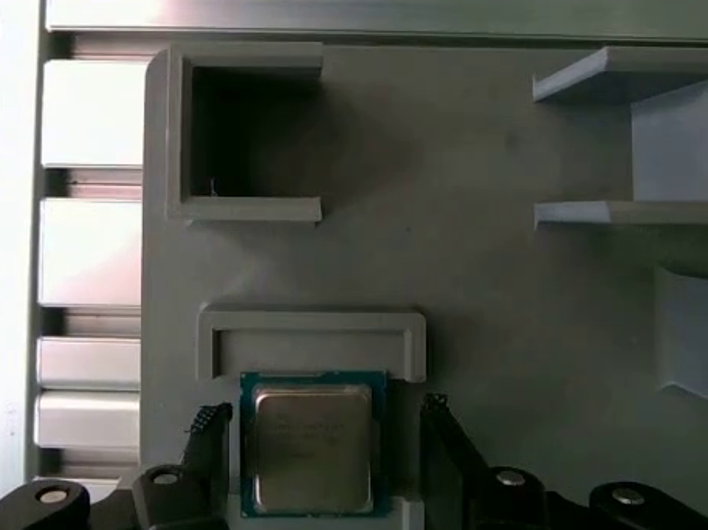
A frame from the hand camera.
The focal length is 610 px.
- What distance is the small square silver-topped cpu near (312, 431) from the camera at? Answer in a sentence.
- I'd estimate 15.3 cm.
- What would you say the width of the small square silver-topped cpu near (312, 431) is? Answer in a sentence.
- I'd say 3.0 cm.
